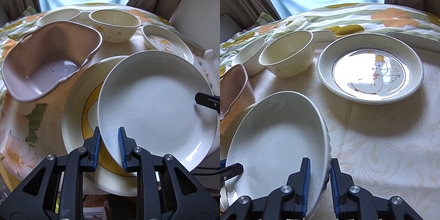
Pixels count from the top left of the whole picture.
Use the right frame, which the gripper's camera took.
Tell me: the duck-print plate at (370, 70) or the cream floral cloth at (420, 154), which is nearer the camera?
cream floral cloth
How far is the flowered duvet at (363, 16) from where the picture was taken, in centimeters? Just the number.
69.2
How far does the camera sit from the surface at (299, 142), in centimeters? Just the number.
14.3
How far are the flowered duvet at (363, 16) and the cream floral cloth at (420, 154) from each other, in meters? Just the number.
0.839
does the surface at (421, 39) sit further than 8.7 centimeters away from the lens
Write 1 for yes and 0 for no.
1
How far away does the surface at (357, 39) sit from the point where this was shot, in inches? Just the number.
9.7
